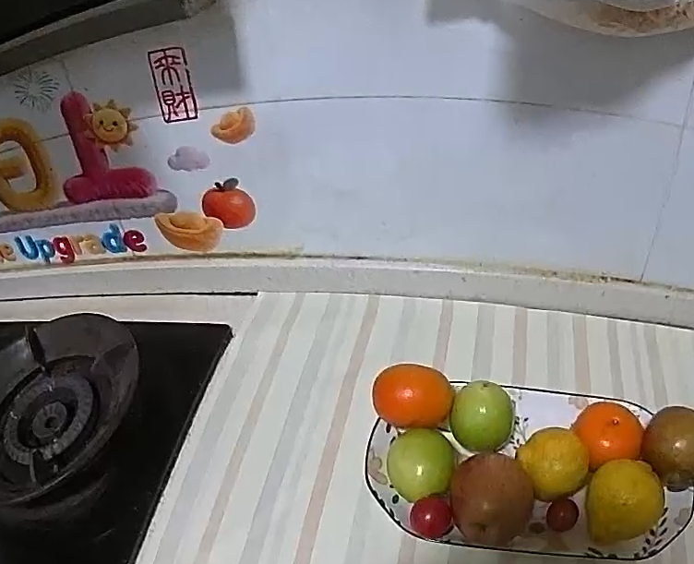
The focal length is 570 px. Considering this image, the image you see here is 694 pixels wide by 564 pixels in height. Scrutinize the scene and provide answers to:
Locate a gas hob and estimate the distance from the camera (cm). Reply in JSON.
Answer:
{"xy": [43, 414], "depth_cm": 54.1}

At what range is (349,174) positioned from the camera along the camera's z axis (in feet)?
1.836

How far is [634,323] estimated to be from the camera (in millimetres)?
564

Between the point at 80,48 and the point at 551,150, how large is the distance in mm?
470

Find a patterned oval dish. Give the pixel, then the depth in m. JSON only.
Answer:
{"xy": [676, 517], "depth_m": 0.364}

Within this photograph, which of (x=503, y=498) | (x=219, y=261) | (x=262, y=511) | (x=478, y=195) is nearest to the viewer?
(x=503, y=498)

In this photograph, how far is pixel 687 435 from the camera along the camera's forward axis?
1.170 ft

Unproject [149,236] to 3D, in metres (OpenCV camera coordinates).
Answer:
(-0.238, -0.064, 0.664)

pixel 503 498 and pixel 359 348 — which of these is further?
pixel 359 348

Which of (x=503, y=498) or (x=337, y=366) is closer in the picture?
(x=503, y=498)

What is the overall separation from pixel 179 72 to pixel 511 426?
17.69 inches

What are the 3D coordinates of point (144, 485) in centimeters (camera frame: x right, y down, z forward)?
(-19.1, 17.5, 47.4)

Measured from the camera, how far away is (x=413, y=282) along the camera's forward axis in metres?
0.613

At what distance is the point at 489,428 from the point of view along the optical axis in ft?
1.389

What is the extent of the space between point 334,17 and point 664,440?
1.429ft

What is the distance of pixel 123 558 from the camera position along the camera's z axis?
41.7 cm

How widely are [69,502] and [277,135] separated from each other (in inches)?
15.75

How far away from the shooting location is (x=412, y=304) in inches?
24.35

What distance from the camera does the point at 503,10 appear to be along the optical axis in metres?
0.419
